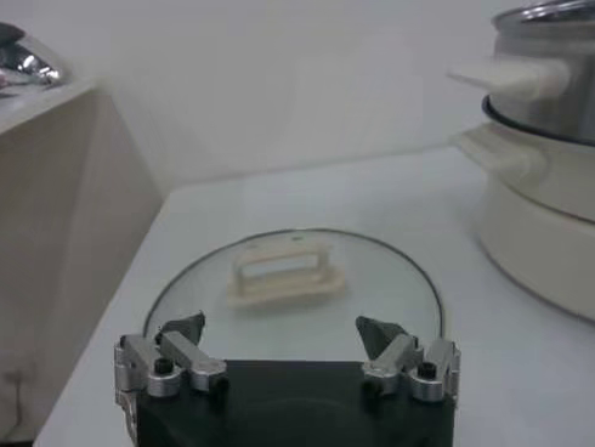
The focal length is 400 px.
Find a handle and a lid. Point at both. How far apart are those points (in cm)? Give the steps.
Handle: at (522, 78), depth ~ 26.2 cm
Lid: at (282, 289), depth ~ 36.4 cm
Difference in the image plane ~ 22.0 cm
Depth difference = 36.4 - 26.2 = 10.2 cm
Total distance = sqrt(difference in the image plane**2 + depth difference**2) = sqrt(22.0**2 + 10.2**2) = 24.2 cm
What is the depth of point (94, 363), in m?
0.363
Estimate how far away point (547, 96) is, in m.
0.264
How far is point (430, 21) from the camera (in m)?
0.591
